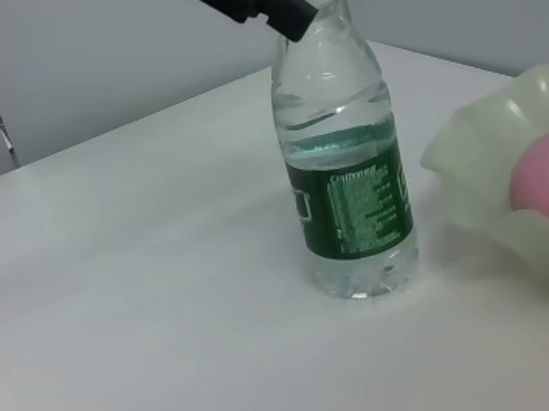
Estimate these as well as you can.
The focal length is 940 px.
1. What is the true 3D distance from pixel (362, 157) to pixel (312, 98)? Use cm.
3.7 centimetres
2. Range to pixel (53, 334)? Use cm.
55.4 centimetres
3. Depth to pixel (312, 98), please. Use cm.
44.5 centimetres
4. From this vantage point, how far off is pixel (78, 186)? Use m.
0.756 metres
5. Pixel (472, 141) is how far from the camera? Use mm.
533 millimetres
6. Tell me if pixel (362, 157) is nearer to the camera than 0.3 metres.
nope
